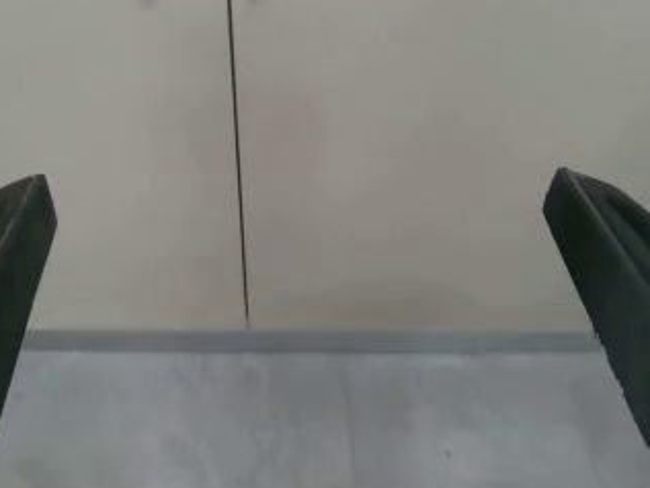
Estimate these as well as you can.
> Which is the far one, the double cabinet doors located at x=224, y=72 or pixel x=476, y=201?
Pixel x=476, y=201
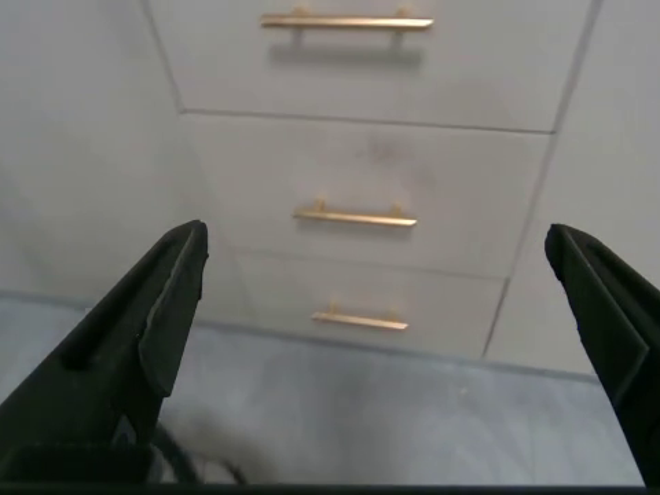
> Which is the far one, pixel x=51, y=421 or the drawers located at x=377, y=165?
The drawers located at x=377, y=165
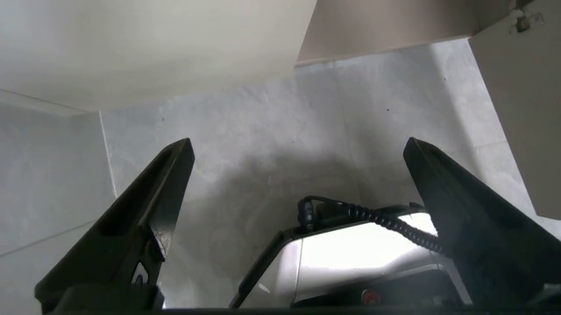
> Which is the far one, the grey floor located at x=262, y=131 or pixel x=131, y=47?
The grey floor located at x=262, y=131
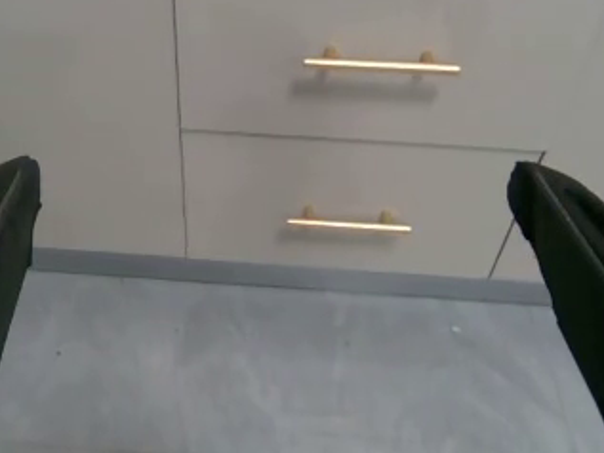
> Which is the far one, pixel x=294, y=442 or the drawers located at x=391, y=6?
Pixel x=294, y=442
